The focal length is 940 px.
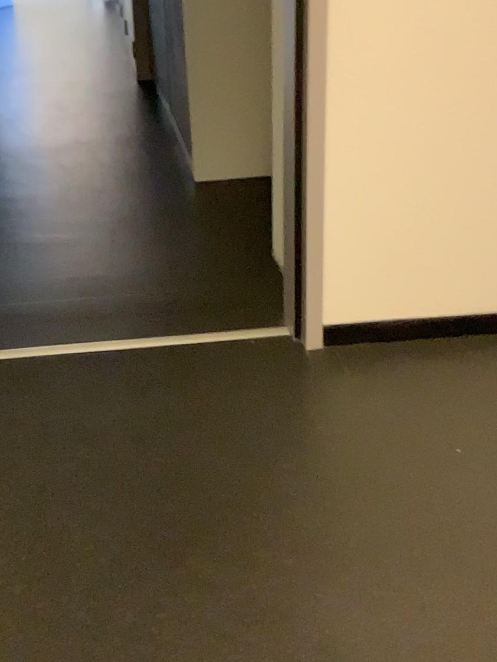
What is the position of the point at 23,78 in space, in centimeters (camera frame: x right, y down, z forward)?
(-118, -133, 480)

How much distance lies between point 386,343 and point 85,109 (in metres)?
2.53

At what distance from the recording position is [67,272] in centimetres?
237

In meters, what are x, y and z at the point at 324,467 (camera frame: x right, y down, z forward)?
(0.12, 0.22, 1.57)

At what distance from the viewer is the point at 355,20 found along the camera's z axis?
171 cm

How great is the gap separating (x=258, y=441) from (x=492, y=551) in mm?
440

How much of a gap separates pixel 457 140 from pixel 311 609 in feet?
3.24

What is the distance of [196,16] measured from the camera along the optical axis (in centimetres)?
290

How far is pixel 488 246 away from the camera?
1958mm

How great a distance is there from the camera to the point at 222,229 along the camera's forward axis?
8.75 ft

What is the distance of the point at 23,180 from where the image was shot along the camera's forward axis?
317cm

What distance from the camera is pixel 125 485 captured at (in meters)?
1.53

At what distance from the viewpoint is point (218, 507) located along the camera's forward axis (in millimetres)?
1475

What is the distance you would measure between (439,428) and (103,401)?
62 cm

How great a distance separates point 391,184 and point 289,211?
0.34 metres

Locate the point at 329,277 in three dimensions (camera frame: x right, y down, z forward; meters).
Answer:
(0.16, -0.11, 1.93)

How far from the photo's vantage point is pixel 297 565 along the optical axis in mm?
1348
